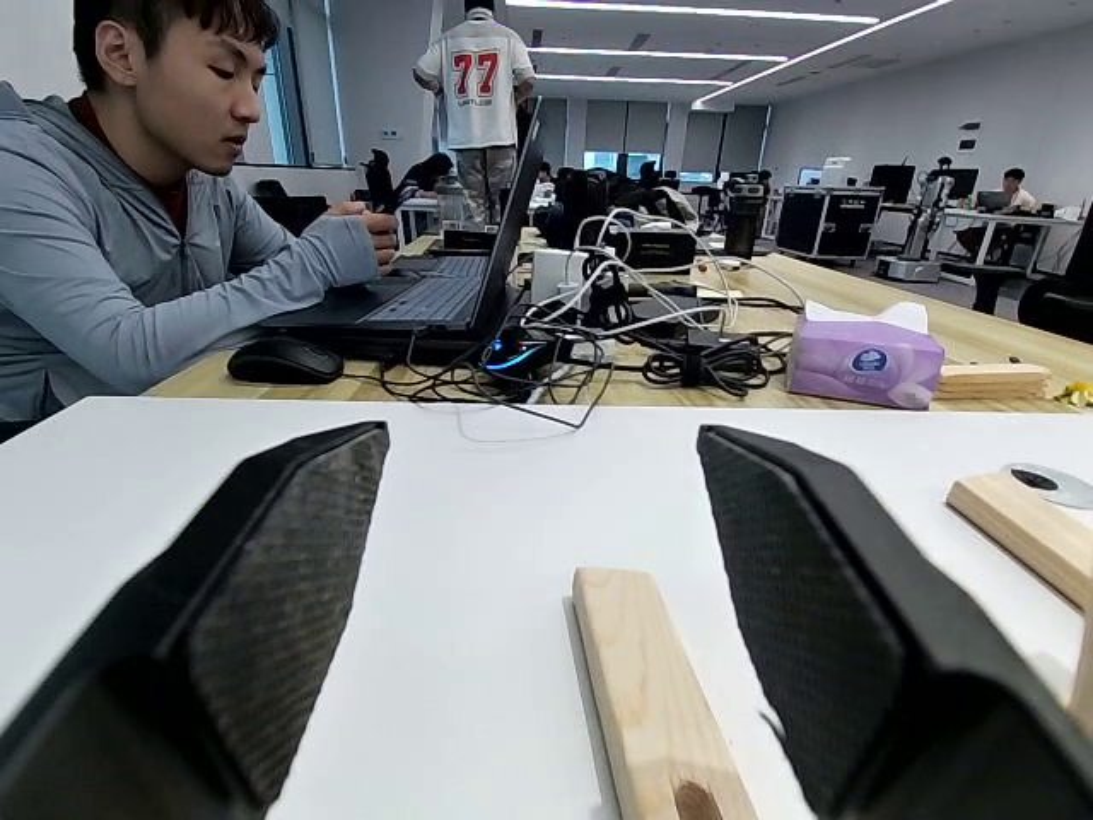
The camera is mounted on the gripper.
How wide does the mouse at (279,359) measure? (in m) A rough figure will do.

roughly 0.05 m

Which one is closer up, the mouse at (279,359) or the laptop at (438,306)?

the mouse

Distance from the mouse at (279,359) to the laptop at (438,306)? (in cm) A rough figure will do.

roughly 21 cm

